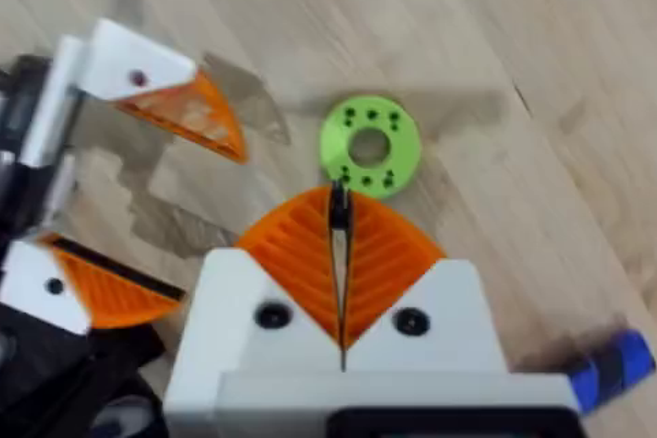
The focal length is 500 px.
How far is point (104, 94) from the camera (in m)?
0.261
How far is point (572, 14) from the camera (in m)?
0.430
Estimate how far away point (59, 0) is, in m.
0.430
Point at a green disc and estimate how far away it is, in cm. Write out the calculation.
Position in the image: (364, 112)
Endpoints: (323, 127), (418, 161)
Size in pixels = √((418 - 323)² + (161 - 127)²) = 101 px
Real size ≈ 8.8 cm
Distance = focal length · real size / size in pixels = 500 · 8.8 / 101 = 43.6 cm
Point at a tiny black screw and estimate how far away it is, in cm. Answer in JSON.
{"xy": [410, 319], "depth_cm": 13.8}
